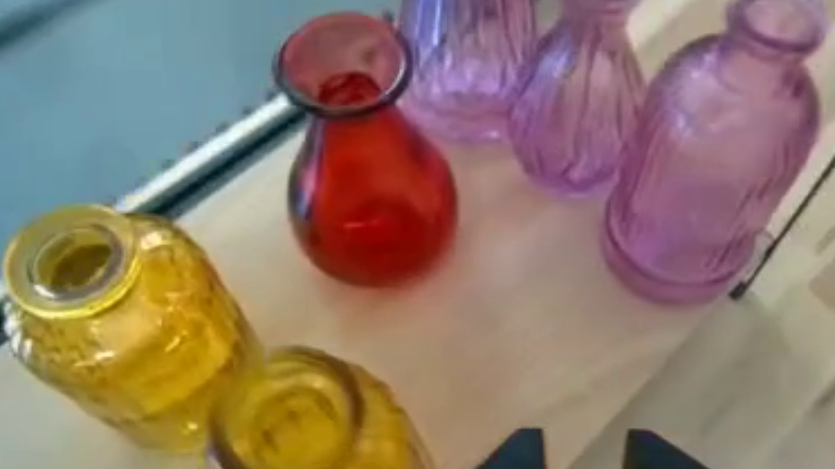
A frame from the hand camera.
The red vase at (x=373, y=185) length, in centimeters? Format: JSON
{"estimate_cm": 9.8}
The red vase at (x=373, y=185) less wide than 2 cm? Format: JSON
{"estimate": false}
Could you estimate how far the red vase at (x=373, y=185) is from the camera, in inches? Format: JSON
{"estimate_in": 10.2}
